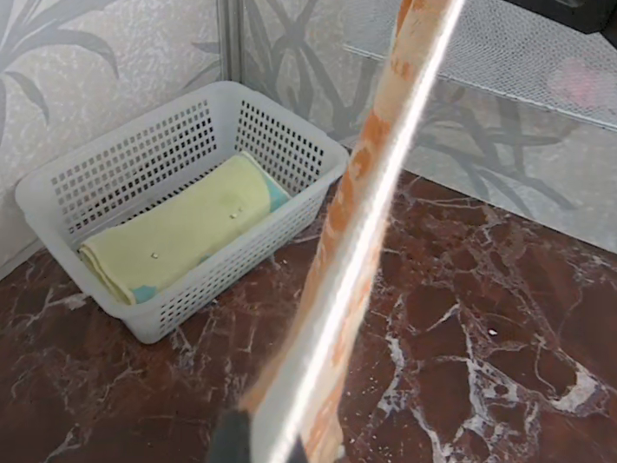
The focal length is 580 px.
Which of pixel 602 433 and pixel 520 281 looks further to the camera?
pixel 520 281

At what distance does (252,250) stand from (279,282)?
65mm

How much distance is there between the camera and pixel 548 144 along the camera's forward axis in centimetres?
82.2

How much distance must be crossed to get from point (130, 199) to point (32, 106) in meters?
0.177

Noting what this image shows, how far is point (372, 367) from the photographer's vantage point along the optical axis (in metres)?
0.672

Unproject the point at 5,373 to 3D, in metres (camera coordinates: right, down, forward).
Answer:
(-0.326, 0.137, 0.641)

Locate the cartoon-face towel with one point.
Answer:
(370, 173)

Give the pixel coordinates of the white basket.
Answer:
[245, 261]

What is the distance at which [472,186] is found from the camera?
3.037 feet

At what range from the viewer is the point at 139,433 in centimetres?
60.8

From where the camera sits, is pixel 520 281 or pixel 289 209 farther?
pixel 520 281

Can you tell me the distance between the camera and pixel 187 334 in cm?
68.5

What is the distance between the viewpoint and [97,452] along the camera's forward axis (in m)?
0.594

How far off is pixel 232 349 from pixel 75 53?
405mm

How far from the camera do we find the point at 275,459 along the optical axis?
8.7 cm

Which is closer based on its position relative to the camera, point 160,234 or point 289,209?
point 289,209

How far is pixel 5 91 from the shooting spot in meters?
0.661

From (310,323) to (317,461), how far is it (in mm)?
33

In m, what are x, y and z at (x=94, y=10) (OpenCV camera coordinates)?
(-0.287, -0.274, 0.726)
